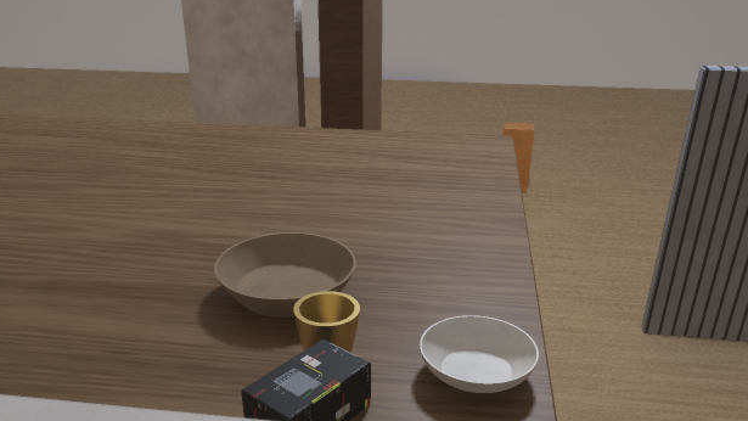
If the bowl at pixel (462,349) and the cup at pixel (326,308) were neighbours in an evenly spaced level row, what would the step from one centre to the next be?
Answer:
roughly 5.1 in
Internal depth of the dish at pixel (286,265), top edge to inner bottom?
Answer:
roughly 1.1 in
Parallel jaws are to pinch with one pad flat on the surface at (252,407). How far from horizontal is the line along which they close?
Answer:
roughly 0 degrees
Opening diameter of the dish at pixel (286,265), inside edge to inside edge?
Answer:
roughly 5.3 in
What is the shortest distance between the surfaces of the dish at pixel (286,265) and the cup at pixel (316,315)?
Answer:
roughly 0.9 in
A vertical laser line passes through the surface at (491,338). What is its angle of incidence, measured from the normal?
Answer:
roughly 44 degrees
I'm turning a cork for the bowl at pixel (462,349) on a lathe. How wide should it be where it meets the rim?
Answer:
roughly 3.7 in
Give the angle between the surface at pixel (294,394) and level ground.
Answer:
roughly 0 degrees
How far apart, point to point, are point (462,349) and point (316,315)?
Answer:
roughly 5.2 in
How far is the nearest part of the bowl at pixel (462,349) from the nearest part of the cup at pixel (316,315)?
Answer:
roughly 2.2 in
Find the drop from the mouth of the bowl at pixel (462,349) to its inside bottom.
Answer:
roughly 0.9 in
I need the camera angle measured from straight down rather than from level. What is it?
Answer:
roughly 66 degrees
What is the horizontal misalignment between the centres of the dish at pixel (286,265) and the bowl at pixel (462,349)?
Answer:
roughly 8.7 in
